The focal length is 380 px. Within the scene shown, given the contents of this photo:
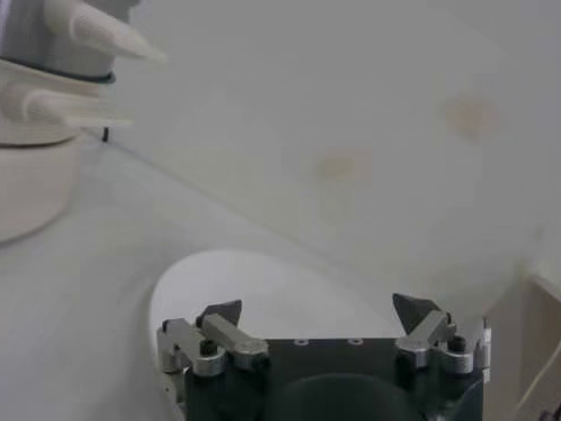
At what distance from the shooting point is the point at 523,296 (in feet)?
2.108

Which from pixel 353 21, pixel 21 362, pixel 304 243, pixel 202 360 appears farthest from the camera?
pixel 304 243

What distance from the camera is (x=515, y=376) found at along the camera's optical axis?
2.105 ft

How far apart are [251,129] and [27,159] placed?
380mm

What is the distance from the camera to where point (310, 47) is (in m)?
0.589

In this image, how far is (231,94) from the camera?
616 millimetres

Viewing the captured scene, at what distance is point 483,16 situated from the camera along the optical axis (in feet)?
1.826

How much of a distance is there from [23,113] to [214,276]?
216 millimetres

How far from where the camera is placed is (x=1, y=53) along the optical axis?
230 millimetres

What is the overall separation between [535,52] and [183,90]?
1.829ft

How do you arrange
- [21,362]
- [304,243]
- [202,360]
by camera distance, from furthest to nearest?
[304,243] > [21,362] > [202,360]

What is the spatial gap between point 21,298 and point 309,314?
0.277 meters

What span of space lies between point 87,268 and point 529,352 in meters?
0.671

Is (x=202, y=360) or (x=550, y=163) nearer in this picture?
(x=202, y=360)

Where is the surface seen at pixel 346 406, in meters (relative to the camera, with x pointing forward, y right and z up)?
(0.123, 0.022, -0.065)

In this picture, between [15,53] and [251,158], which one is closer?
[15,53]

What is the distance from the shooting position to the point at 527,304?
0.634 m

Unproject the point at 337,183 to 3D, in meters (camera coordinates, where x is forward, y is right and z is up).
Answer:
(0.630, 0.097, 0.045)

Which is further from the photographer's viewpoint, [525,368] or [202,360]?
[525,368]

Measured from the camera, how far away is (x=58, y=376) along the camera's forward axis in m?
0.234

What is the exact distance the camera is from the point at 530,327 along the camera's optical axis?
61.8cm

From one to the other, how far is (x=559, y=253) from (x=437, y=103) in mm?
345

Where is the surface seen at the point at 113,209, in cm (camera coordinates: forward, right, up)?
(45.5, -19.6, 0.0)
